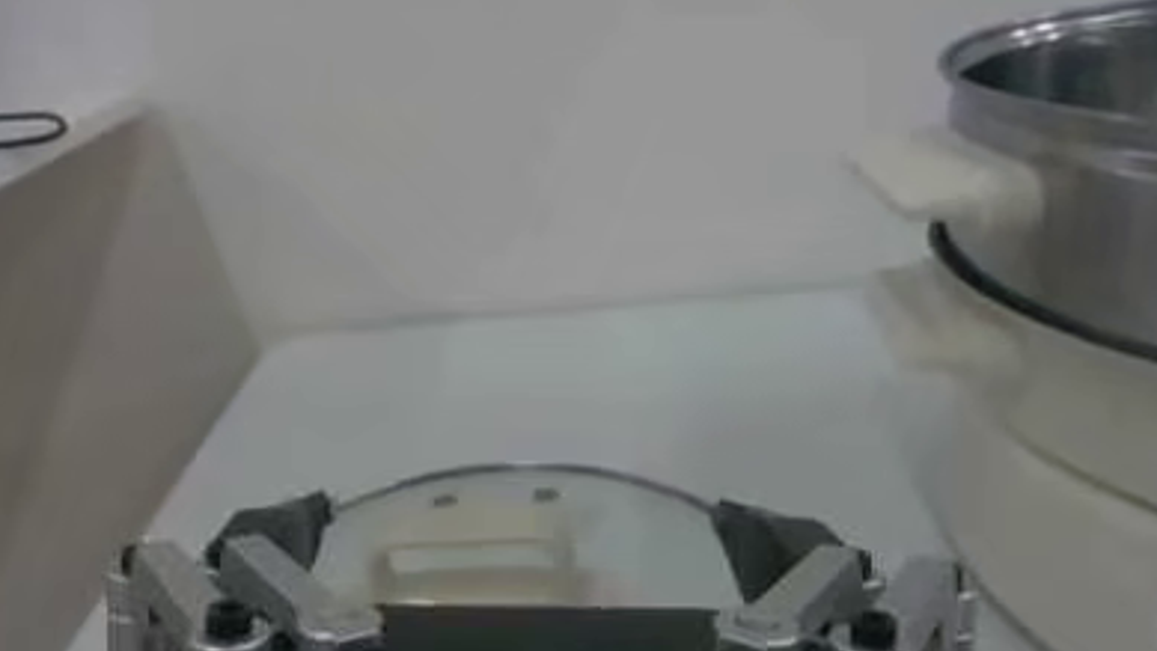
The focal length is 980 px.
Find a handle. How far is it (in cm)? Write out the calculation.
Pixel: (935, 173)
Edges: (851, 167), (1040, 185)
Apparent size = √((1040 − 851)² + (185 − 167)²) = 190 px
Actual size ≈ 6.6 cm
Distance = focal length × actual size ÷ apparent size = 980 × 6.6 ÷ 190 = 34.0 cm
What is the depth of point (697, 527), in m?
0.493
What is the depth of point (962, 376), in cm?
36.1
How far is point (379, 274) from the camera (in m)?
0.769
